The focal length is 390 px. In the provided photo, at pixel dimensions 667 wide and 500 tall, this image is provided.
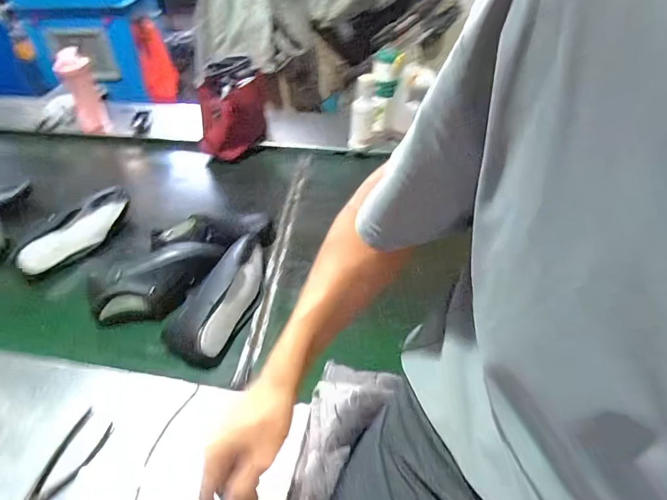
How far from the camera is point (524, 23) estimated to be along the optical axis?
0.644ft

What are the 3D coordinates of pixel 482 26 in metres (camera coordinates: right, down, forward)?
(0.075, -0.116, 0.212)

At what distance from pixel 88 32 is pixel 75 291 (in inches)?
79.35

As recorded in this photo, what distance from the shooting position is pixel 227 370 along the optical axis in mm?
671

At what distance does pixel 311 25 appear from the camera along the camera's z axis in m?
1.385

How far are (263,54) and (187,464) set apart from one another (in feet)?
4.358

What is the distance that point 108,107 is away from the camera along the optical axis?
1.267 metres

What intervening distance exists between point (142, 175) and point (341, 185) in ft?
2.008

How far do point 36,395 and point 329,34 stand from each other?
4.581ft

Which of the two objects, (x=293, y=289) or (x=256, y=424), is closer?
(x=256, y=424)

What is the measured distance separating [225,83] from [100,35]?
5.717 ft

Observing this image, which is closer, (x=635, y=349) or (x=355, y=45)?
(x=635, y=349)

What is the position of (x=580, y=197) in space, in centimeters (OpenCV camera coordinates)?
(11.9, -2.6, 20.5)

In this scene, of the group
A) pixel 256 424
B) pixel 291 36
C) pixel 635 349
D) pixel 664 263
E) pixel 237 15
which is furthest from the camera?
pixel 237 15

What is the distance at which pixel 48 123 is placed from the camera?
1.194m

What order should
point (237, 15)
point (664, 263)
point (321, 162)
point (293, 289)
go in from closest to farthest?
point (664, 263) → point (293, 289) → point (321, 162) → point (237, 15)

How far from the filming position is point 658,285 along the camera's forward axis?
19.9cm

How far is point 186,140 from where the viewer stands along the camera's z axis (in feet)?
4.015

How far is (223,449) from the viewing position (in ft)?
1.125

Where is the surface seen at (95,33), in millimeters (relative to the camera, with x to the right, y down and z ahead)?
(-1383, -1260, 2100)

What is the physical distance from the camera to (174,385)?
0.620 m

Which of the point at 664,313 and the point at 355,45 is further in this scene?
the point at 355,45

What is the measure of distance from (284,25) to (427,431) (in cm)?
137.7
